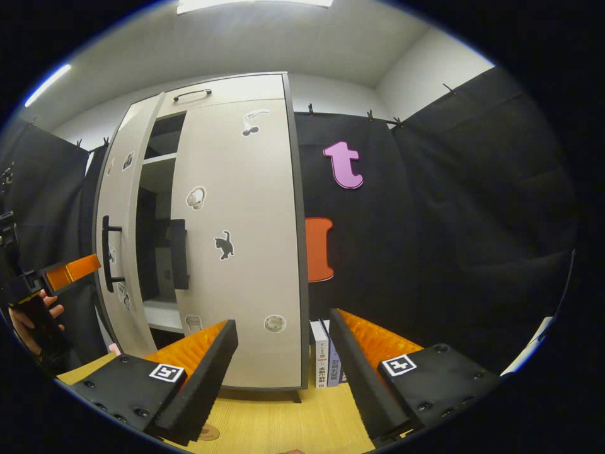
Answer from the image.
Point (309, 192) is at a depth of 0.876m.
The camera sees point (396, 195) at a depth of 0.947m.
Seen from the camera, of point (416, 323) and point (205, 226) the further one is point (416, 323).
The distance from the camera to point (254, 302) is 0.340m.
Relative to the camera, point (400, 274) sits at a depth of 0.904m.
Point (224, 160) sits 0.362m from the camera.
